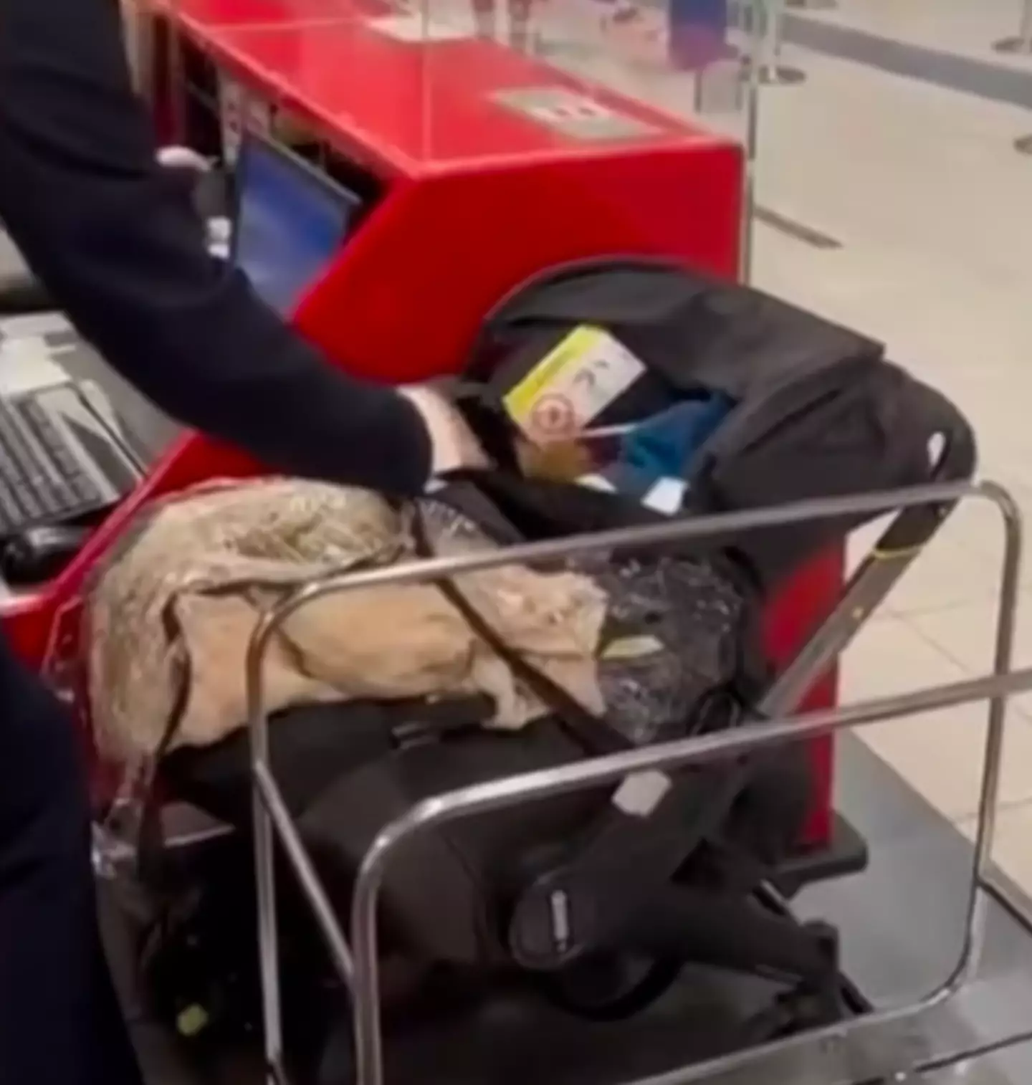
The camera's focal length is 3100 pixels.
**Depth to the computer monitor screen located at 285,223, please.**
14.6 ft

